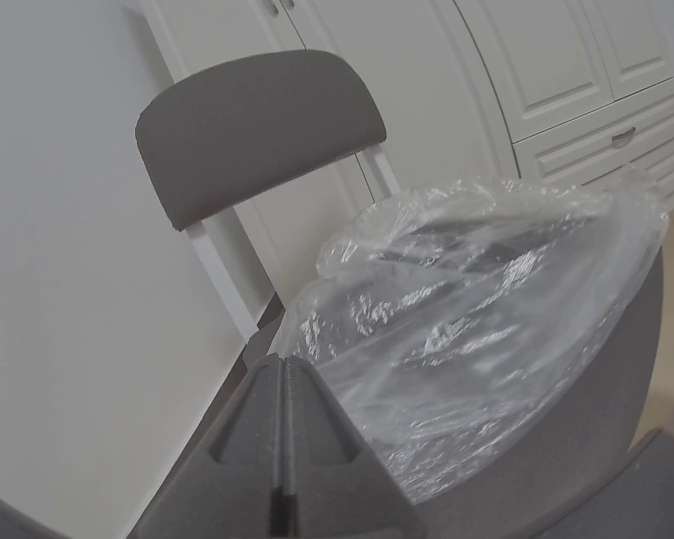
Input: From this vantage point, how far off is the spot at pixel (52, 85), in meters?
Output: 0.372
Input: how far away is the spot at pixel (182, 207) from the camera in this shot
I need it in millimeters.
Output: 295
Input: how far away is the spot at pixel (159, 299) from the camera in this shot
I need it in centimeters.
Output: 68.5
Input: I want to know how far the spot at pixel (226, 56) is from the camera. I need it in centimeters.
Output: 55.1
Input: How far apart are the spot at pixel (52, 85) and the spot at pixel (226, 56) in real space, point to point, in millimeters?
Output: 520
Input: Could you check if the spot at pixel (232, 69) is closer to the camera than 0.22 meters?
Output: nope
